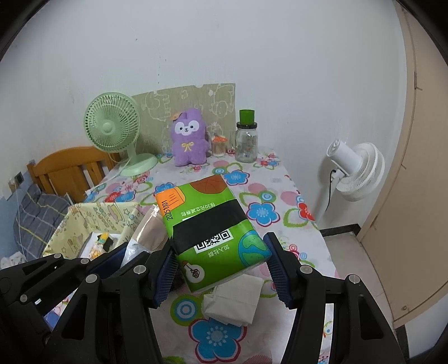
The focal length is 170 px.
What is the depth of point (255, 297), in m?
0.227
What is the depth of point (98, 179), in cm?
76.5
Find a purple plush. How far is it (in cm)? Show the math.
Position in the image: (190, 146)
Endpoints: (172, 140), (205, 134)
Apparent size = sqrt((205 - 172)^2 + (140 - 134)^2) = 34 px
True size ≈ 12.4 cm
Distance from the camera = focal length * true size / apparent size = 170 * 12.4 / 34 = 62.0 cm
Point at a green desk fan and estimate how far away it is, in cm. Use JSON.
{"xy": [112, 115], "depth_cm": 42.1}
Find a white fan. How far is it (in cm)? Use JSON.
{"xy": [360, 171], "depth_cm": 55.2}
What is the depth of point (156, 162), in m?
0.662
